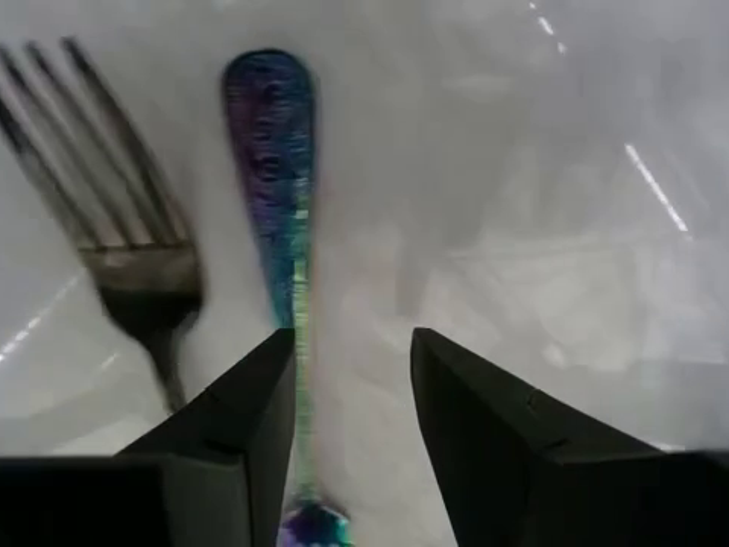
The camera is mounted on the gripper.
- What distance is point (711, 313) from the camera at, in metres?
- 0.123 metres
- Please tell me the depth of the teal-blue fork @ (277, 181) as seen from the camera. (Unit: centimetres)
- 9.5 centimetres
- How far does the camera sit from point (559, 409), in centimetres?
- 7.4 centimetres
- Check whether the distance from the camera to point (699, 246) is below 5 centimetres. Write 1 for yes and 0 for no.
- 0
